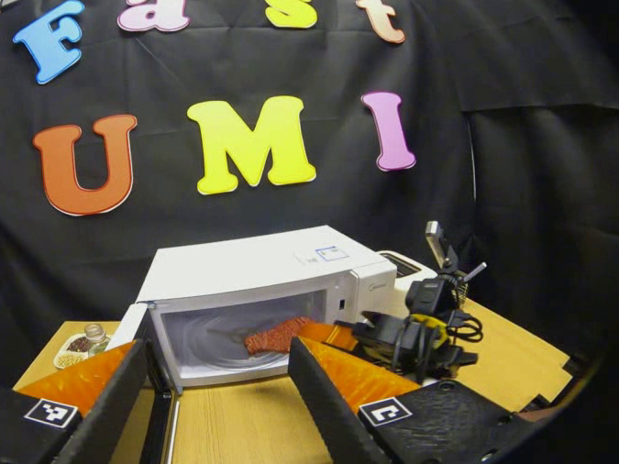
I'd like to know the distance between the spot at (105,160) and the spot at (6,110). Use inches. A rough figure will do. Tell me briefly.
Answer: Around 15 inches, point to point.
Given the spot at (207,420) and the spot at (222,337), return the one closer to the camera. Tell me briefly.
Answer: The spot at (207,420) is nearer the lens.
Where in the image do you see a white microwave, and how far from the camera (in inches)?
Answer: (263,271), 17 inches
